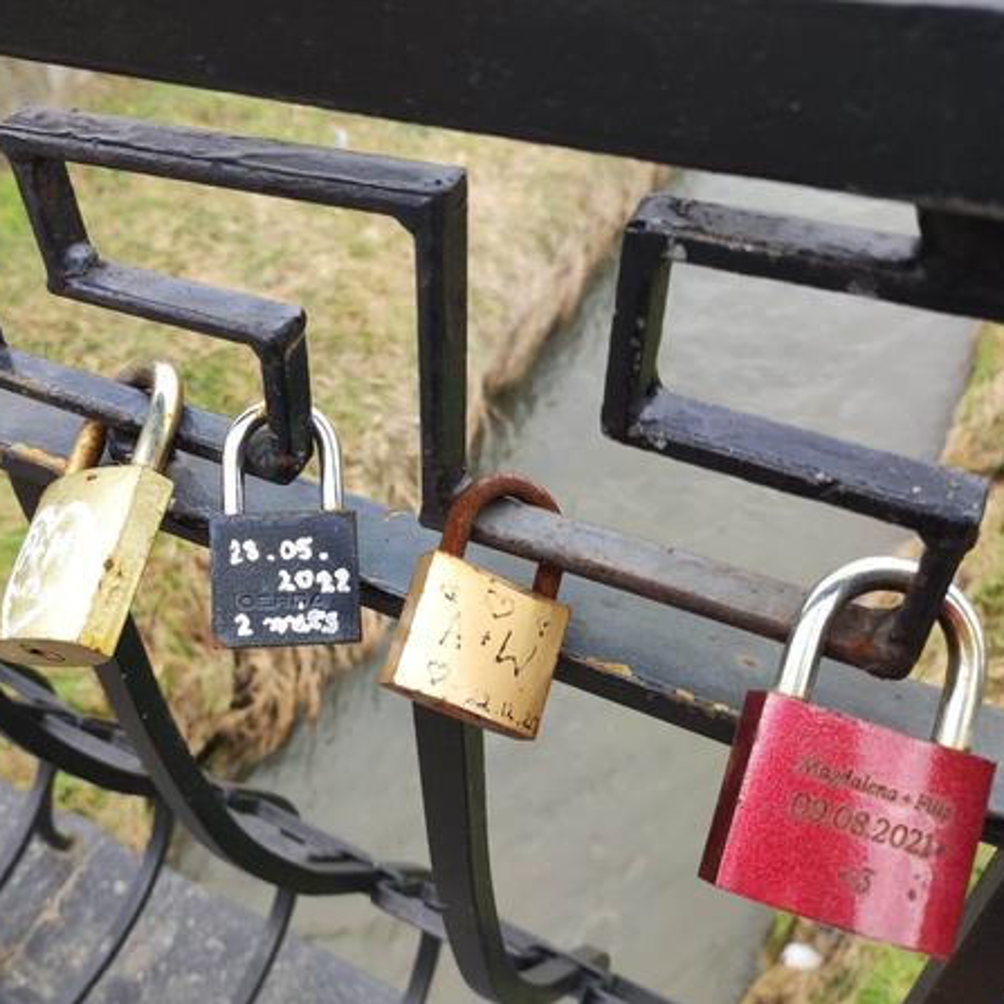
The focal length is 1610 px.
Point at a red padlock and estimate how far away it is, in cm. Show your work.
Location: (856, 791)
Edges: (838, 926), (883, 558)
Size in the image = √((883 - 838)² + (926 - 558)²) = 371 px
Actual size ≈ 7.5 cm
Distance = focal length × actual size / size in the image = 1610 × 7.5 / 371 = 32.5 cm
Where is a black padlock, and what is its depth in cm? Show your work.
Location: (284, 558)
Edges: (261, 405), (290, 645)
Size in the image = √((290 - 261)² + (645 - 405)²) = 242 px
Actual size ≈ 5.4 cm
Distance = focal length × actual size / size in the image = 1610 × 5.4 / 242 = 35.9 cm
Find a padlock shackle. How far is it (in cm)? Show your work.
Location: (892, 582)
Edges: (802, 607), (982, 677)
Size in the image = √((982 - 802)² + (677 - 607)²) = 193 px
Actual size ≈ 3.9 cm
Distance = focal length × actual size / size in the image = 1610 × 3.9 / 193 = 32.5 cm
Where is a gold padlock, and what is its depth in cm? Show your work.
Location: (90, 540)
Edges: (32, 663), (174, 367)
Size in the image = √((174 - 32)² + (663 - 367)²) = 328 px
Actual size ≈ 7.7 cm
Distance = focal length × actual size / size in the image = 1610 × 7.7 / 328 = 37.8 cm
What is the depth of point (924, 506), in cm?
30.3
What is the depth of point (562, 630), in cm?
37.0
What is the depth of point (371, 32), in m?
0.283
